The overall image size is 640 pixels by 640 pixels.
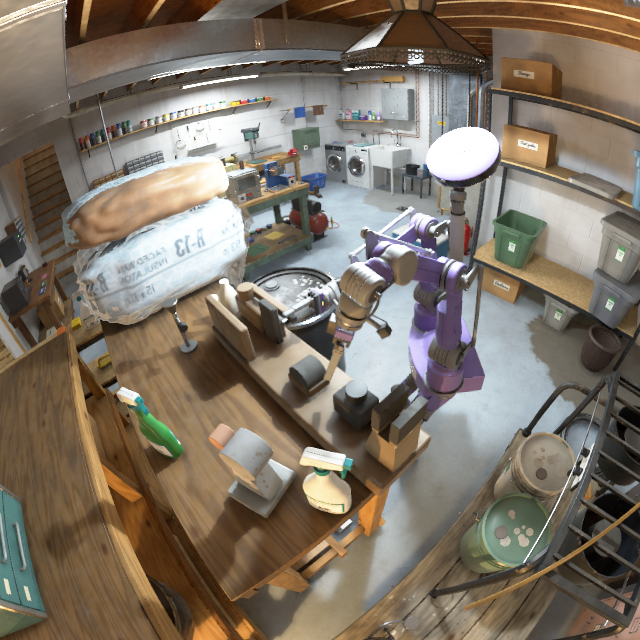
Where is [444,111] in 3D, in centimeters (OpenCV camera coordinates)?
(211.3, -353.8, 437.1)

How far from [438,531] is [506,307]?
7.464 ft

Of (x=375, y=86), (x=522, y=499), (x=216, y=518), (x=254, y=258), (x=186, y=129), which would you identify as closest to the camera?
(x=216, y=518)

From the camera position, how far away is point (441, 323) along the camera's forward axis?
3.271 feet

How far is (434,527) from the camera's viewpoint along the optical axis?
4.777 feet

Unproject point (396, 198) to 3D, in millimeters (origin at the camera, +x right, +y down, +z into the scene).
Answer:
(1390, -2208, 5444)

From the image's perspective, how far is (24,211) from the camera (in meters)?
3.429

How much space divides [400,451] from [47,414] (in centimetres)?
144.1

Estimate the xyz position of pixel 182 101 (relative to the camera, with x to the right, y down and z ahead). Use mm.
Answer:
(-2183, -3469, 3952)

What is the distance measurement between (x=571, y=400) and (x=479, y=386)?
1.509 metres

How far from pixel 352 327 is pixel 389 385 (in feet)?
5.741

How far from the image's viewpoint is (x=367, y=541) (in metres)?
1.449

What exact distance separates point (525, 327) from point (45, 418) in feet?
11.646

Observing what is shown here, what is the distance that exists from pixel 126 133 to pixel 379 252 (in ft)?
15.969

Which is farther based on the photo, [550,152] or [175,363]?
[550,152]

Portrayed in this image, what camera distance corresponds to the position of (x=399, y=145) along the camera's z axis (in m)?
5.460

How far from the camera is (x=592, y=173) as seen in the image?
196.2 centimetres

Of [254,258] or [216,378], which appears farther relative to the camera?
[254,258]

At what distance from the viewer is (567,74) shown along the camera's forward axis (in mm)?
1622

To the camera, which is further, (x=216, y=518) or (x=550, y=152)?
(x=550, y=152)

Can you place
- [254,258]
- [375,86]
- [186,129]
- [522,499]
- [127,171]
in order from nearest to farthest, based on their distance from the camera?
[522,499] → [254,258] → [127,171] → [186,129] → [375,86]

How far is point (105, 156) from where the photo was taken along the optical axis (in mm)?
3608

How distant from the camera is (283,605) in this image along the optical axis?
1187 millimetres
